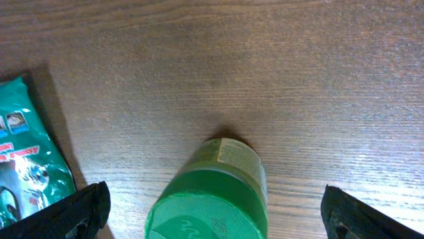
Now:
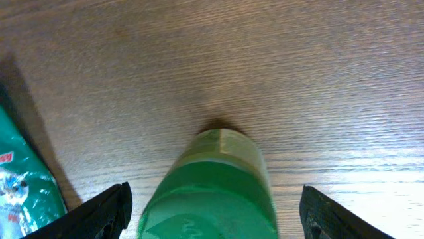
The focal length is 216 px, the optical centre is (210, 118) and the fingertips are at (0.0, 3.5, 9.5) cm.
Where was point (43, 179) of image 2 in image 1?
[61, 171]
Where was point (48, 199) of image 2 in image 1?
[64, 189]
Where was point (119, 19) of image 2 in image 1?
[139, 41]
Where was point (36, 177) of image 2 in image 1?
[56, 169]
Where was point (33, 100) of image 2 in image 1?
[59, 102]
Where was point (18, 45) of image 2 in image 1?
[52, 54]
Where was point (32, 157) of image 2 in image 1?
[54, 152]
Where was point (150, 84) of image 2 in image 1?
[161, 101]
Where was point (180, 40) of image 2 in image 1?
[190, 65]
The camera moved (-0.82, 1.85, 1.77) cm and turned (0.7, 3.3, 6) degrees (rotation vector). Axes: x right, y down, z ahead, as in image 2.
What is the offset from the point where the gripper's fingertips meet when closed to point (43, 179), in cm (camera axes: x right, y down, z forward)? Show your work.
Match in image 1: (61, 171)
Lens distortion: small
With the camera's turn undone = (61, 171) rotated by (-0.7, -3.3, -6) degrees = (48, 193)
Shift in y = 193 - 179 = 14 px
Pixels from centre = 193 - 118 = 75 px
Depth = (focal length * move down - pixels from centre * move ahead) / shift = (216 * 1.85 - 75 * 1.77) / 14 = (399.6 - 132.75) / 14 = 266.85 / 14 = 19.1 cm
Right of the camera ≈ -15.0 cm
Down from the camera ≈ 5.4 cm
From the fingertips = (right, down, depth) - fingertips = (-15.0, 5.4, 19.1) - (0.0, 3.5, 9.5) = (-15.0, 1.9, 9.6) cm
Is that point where the fingertips would close? no
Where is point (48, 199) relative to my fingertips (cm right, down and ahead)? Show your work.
Match in image 1: (64, 189)
Lens distortion: small
With the camera's turn undone = (64, 189) rotated by (-0.7, -3.3, -6) degrees = (53, 211)
Shift in y = 211 - 199 = 12 px
Pixels from centre = 211 - 118 = 93 px
Depth = (focal length * move down - pixels from centre * move ahead) / shift = (216 * 1.85 - 93 * 1.77) / 12 = (399.6 - 164.61) / 12 = 234.99 / 12 = 19.6 cm
Right of the camera ≈ -14.9 cm
Down from the camera ≈ 7.4 cm
From the fingertips = (right, down, depth) - fingertips = (-14.9, 7.4, 19.6) - (0.0, 3.5, 9.5) = (-14.9, 3.9, 10.1) cm
Is that point where the fingertips would close? no
